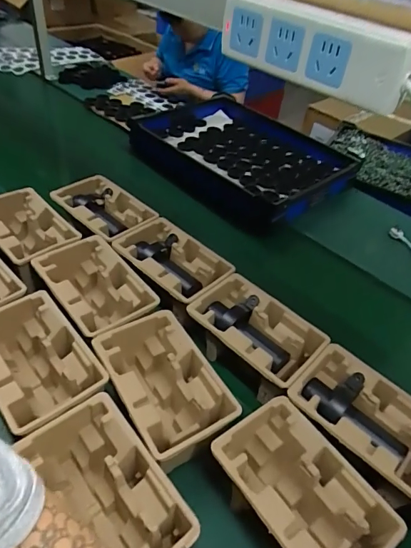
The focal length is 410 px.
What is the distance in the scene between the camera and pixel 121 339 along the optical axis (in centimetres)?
71.1

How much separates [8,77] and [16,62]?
0.120 metres

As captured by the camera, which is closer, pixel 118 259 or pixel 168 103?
pixel 118 259

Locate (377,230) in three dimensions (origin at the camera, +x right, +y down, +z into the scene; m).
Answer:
(0.476, -0.120, 1.126)

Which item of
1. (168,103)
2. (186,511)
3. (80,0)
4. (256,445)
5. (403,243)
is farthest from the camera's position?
(80,0)

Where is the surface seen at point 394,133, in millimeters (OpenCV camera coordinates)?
(768, -574, 1652)

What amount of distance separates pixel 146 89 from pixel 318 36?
1.424m

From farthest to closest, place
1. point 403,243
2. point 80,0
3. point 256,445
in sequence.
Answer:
point 80,0 → point 403,243 → point 256,445

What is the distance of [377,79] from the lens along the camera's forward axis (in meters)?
0.295

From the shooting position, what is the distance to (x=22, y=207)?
2.965ft

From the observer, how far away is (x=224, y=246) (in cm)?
123.9

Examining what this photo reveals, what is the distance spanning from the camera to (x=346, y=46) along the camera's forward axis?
0.990 ft

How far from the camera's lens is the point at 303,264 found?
120.2 centimetres

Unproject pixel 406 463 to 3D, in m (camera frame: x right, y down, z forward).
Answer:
(0.305, 0.288, 0.616)

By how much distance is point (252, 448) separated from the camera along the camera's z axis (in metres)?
0.625

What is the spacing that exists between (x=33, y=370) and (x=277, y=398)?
421mm

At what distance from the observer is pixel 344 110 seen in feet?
5.528

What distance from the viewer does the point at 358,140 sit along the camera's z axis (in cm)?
154.3

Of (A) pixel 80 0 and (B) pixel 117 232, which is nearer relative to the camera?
(B) pixel 117 232

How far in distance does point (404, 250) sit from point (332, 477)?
0.709 m

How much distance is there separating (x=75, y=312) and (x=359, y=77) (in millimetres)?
555

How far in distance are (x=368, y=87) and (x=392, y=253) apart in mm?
880

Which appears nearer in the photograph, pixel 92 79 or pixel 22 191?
pixel 22 191
